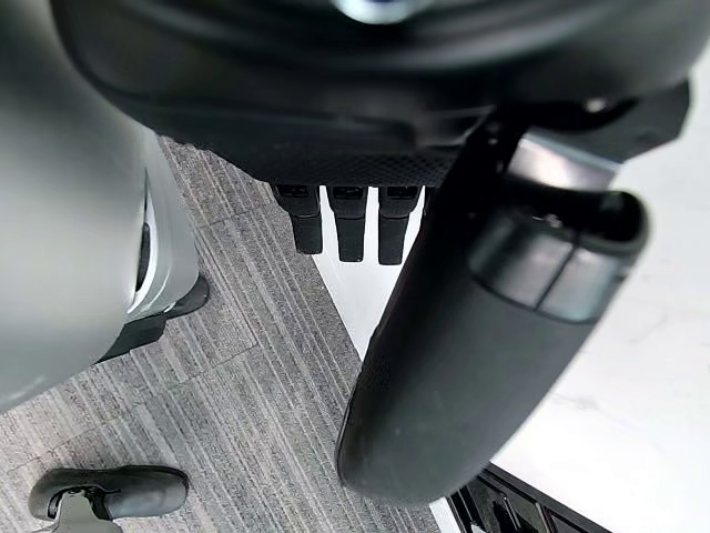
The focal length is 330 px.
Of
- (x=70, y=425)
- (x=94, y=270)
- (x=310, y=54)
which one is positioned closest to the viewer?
(x=310, y=54)

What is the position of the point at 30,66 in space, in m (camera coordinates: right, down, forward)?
(-0.070, -0.044, 0.064)

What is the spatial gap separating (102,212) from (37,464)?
600mm

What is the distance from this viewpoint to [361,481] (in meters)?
0.065

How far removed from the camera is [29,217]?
0.076 meters

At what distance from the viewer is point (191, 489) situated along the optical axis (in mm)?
510

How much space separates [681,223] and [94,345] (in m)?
0.216

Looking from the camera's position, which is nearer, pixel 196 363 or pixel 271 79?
pixel 271 79

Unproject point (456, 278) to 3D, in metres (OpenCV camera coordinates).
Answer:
(0.011, -0.001, 0.042)

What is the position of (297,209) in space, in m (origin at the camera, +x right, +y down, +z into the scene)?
(-0.028, -0.028, 0.126)

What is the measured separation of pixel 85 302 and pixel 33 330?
0.015 metres

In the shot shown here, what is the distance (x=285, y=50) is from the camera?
42 mm

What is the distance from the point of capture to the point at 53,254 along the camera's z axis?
8.5 centimetres

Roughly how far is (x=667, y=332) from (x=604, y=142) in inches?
5.74

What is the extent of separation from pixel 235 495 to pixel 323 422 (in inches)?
6.79

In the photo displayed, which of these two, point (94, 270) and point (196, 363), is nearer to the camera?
point (94, 270)

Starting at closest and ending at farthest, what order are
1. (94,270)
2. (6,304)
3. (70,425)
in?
(6,304), (94,270), (70,425)

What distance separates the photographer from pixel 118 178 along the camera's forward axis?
0.097 meters

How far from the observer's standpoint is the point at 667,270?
132 mm

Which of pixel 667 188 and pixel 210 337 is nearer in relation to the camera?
pixel 667 188

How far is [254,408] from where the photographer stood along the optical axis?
1.788 ft

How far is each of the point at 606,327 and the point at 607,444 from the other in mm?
85

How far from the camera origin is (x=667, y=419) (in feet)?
0.522
